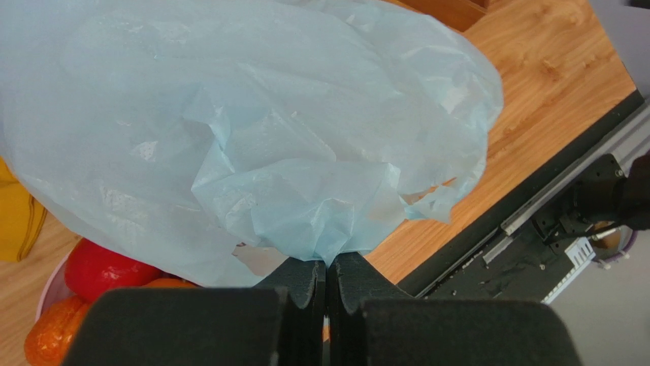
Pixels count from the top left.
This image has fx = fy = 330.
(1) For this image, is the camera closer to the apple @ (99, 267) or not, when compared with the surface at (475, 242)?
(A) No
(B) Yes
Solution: (B)
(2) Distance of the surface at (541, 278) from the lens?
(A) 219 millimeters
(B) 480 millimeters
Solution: (B)
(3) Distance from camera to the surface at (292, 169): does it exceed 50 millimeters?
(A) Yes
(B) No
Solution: (A)
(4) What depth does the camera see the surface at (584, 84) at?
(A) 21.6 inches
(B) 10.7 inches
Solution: (A)
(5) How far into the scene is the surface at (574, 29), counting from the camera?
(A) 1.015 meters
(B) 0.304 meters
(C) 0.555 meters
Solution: (C)
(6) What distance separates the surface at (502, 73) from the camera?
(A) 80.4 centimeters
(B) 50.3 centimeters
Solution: (B)
